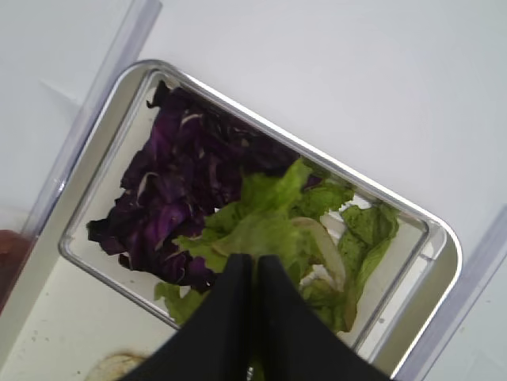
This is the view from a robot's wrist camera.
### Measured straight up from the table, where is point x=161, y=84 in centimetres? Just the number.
3.4

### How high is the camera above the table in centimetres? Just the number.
27.5

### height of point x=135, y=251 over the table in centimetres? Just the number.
2.5

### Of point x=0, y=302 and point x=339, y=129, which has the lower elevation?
point x=339, y=129

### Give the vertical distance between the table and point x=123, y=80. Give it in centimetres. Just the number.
2.1

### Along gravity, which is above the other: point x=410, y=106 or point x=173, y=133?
point x=173, y=133

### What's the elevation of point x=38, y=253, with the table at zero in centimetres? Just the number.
1.6

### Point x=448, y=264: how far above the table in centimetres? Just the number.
1.7

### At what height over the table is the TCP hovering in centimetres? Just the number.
15.9

